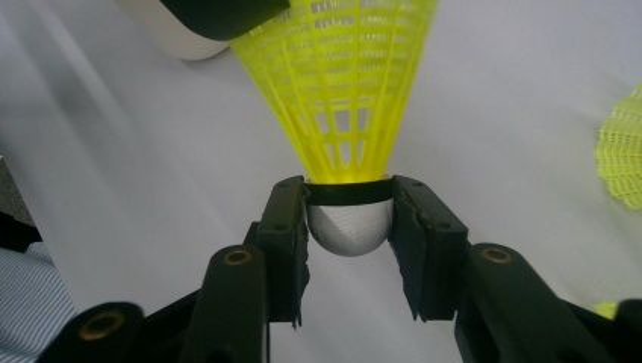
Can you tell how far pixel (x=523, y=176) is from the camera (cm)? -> About 17.9 centimetres.
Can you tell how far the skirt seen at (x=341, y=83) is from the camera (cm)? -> About 7.4 centimetres.
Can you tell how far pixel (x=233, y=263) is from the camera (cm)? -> About 6.1 centimetres.
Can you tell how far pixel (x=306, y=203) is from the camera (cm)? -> About 8.2 centimetres.
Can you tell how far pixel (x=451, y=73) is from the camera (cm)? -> About 20.4 centimetres.
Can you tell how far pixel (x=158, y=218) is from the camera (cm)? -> About 20.0 centimetres.
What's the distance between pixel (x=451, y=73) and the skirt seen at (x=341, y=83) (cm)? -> About 15.7 centimetres.
